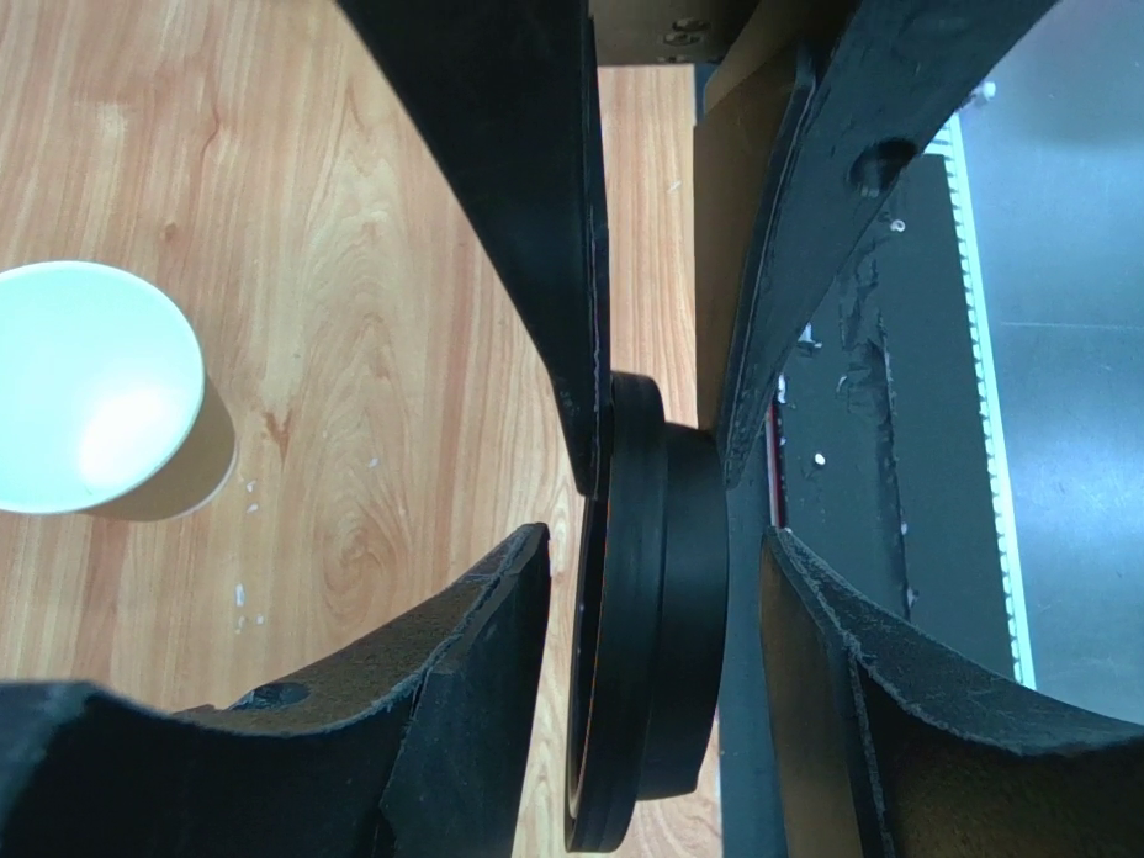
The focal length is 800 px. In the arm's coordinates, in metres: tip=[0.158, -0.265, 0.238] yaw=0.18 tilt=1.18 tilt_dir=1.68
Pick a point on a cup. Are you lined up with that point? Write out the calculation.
Cup: pixel (62, 404)
Where the gripper would land if lowered vertically: (653, 553)
Error right in the image ≈ -0.213 m
Error up in the image ≈ 0.083 m
Image right, in the arm's axes = (cos(yaw), sin(yaw)) = (cos(0.18), sin(0.18)) = (0.984, 0.179)
Image up, in the arm's axes = (-sin(yaw), cos(yaw)) = (-0.179, 0.984)
Move = error right × image right + error up × image up = -0.213 × (0.984, 0.179) + 0.083 × (-0.179, 0.984) = (-0.224, 0.044) m
New position = tip + move = (0.158, -0.265) + (-0.224, 0.044) = (-0.066, -0.221) m
Distance to move = √((-0.224)² + 0.044²) = 0.228 m
Lined up (within 0.02 m)? 0.228 ≥ 0.02, so no
